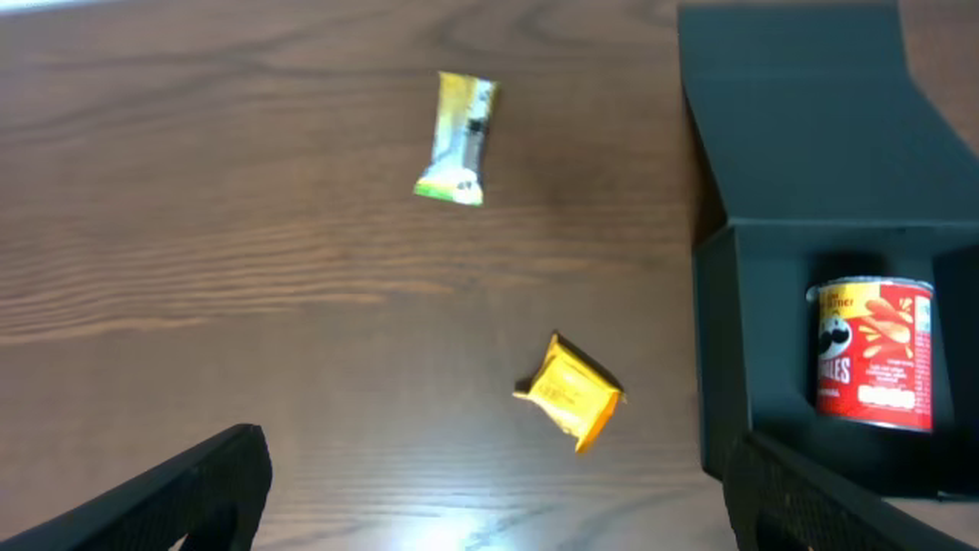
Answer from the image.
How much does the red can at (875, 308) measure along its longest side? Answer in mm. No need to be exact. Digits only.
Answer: 100
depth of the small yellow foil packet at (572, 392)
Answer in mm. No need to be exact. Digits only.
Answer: 385
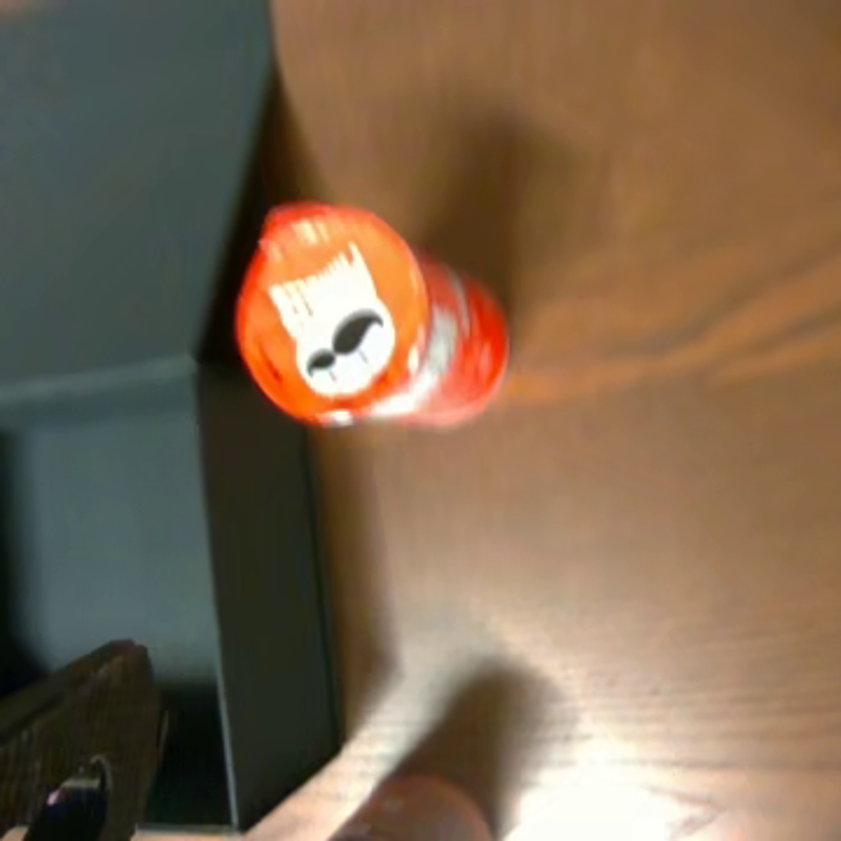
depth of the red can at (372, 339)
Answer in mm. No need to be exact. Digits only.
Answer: 255
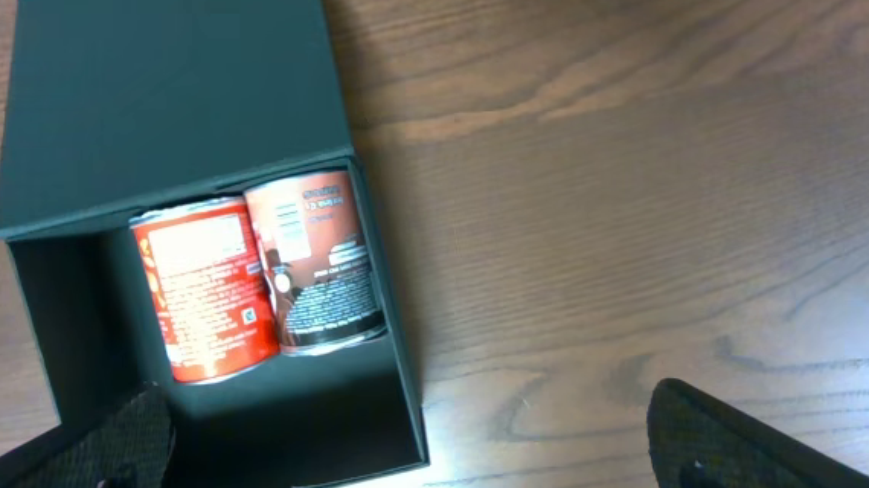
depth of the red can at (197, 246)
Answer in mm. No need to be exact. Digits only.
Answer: 279
